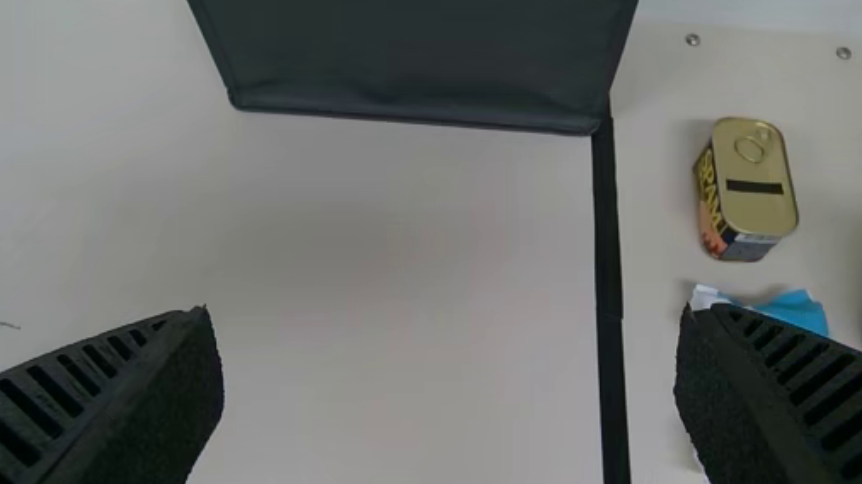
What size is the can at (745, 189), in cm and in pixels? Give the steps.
Real size: about 10.6 cm
Endpoints: (738, 118), (752, 259)
Apparent size = sqrt((752 - 738)^2 + (259 - 118)^2) = 142 px
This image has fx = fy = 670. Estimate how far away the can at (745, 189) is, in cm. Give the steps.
Depth = focal length * real size / apparent size = 670 * 10.6 / 142 = 50.0 cm
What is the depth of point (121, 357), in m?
0.098
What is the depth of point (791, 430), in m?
0.081
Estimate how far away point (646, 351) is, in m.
0.463
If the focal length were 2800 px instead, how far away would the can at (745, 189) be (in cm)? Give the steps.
Depth = focal length * real size / apparent size = 2800 * 10.6 / 142 = 209.0 cm
